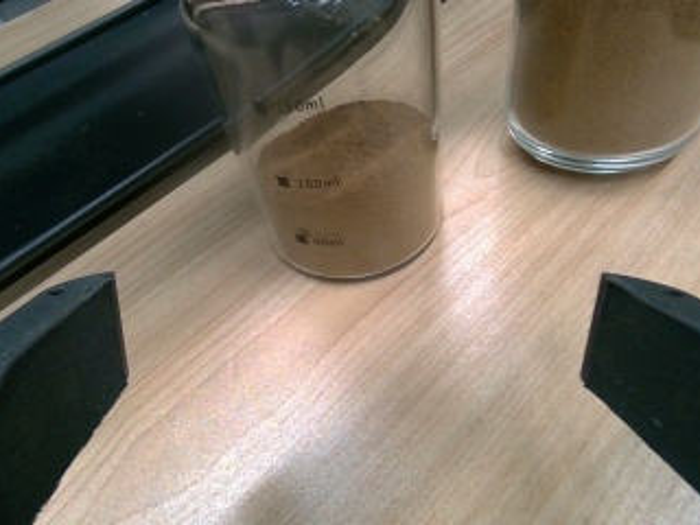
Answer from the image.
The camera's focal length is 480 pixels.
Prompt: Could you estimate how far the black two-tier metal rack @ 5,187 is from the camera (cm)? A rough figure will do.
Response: 17 cm

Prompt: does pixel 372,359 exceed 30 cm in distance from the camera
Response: No

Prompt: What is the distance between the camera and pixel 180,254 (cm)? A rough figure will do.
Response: 16 cm

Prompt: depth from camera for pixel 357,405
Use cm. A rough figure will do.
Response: 11 cm

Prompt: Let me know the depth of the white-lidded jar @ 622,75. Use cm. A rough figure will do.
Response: 13 cm

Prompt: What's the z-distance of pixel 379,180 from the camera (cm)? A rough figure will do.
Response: 12 cm

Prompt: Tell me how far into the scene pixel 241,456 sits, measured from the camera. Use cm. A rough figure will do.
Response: 11 cm

